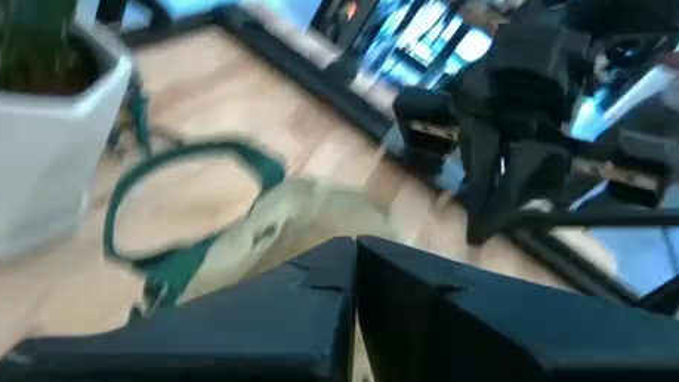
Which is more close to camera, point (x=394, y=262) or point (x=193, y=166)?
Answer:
point (x=394, y=262)
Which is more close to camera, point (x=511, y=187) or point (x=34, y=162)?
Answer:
point (x=34, y=162)
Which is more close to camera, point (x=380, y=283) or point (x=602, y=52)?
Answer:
point (x=380, y=283)
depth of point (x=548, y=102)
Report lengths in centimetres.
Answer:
32.1
